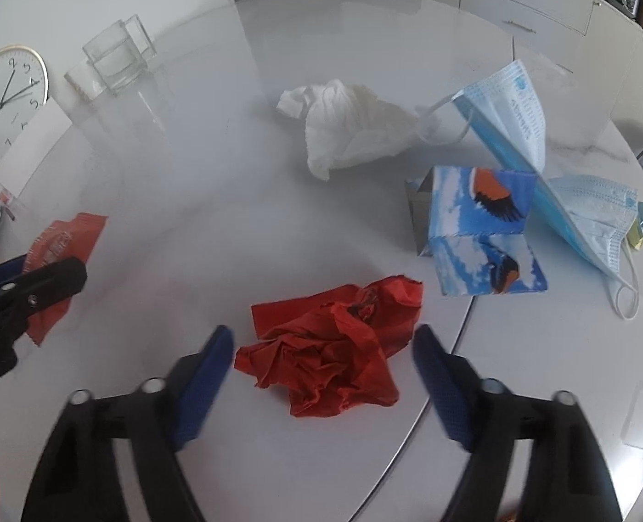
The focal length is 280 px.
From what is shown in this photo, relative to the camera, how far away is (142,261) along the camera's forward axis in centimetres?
17.0

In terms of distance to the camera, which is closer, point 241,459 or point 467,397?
point 467,397

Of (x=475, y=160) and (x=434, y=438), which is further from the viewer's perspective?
(x=475, y=160)

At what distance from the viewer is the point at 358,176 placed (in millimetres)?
171

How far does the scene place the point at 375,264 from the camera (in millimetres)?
146

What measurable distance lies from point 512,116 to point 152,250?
23.6 cm

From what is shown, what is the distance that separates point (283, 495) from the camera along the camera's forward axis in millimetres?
103

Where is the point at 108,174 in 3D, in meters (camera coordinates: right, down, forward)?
(-0.224, -0.090, 0.225)

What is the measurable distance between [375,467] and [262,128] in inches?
9.32

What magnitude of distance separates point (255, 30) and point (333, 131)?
0.340 m

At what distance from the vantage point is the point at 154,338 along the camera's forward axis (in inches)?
5.72

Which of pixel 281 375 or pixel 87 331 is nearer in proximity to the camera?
pixel 281 375

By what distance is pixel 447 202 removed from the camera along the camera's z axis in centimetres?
10.1

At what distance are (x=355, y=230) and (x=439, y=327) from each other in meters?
0.069

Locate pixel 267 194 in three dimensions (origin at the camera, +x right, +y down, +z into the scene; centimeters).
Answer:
(-3.4, -4.2, 17.5)

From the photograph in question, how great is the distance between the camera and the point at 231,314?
14.5 cm

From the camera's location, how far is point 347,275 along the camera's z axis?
0.146 meters

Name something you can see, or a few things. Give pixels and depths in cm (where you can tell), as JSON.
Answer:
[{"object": "crumpled red paper", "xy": [330, 358], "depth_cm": 9.5}, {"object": "crumpled white tissue", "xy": [346, 133], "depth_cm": 17.2}, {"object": "white worktop", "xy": [213, 193], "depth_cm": 18.3}, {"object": "pale blue face mask", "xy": [595, 206]}]
